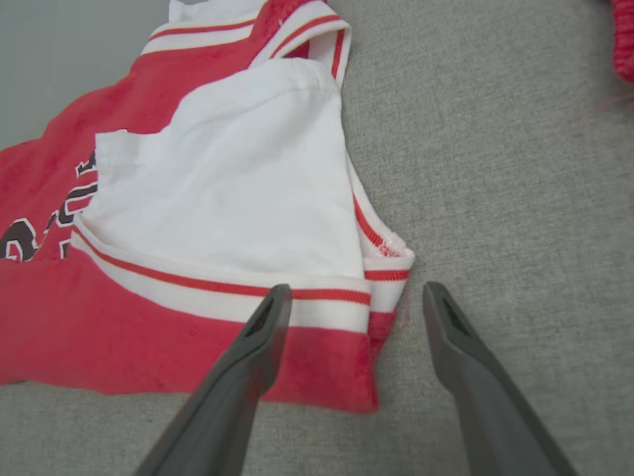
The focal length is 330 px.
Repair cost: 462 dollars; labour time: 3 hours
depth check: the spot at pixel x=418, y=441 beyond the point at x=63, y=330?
No.
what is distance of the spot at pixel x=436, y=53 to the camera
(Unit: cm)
Roughly 14.9 cm.
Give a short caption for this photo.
Gripper above a partly folded garment
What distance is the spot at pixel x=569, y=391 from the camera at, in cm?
Roughly 7.7 cm.
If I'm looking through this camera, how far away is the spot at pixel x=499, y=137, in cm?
Roughly 11.6 cm.
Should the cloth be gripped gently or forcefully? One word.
Gently
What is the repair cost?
The repair cost is 462 dollars.
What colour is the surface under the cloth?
The surface is grey.
